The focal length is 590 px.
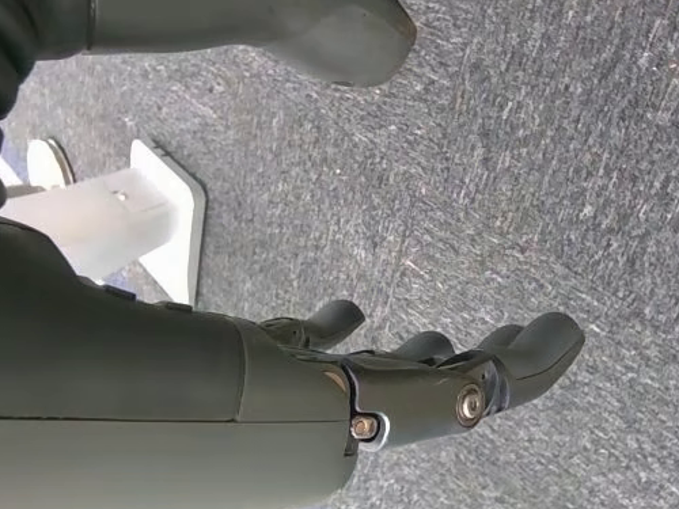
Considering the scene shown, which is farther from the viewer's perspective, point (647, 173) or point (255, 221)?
point (255, 221)

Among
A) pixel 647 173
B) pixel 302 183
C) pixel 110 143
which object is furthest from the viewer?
pixel 110 143

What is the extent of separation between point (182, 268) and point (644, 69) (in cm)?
108.9

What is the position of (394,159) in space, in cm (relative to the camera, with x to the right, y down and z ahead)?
(8.4, -14.2, 86.5)

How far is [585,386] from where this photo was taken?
0.708 metres

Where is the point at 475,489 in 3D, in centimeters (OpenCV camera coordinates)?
(21.4, 36.7, 89.9)

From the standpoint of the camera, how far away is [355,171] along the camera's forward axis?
936 millimetres

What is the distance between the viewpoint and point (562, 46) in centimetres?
62.8

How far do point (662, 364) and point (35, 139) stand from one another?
2.040 meters

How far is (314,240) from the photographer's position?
1.055m

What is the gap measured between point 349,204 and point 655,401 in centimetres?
53.7

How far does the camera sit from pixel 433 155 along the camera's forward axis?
2.644 feet

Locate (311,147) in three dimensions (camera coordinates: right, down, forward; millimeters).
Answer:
(-44, -182, 1003)

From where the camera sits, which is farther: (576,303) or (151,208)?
(151,208)

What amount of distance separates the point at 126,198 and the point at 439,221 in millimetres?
794

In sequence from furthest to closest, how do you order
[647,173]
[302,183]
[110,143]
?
[110,143] > [302,183] > [647,173]

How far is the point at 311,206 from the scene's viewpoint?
1041 millimetres

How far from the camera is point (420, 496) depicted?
3.301 feet

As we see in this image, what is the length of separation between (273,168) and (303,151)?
0.099 metres

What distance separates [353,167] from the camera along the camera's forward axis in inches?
36.89

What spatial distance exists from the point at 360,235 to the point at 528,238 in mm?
316

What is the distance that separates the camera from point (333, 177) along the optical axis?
977 millimetres

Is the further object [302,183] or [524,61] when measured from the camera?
[302,183]
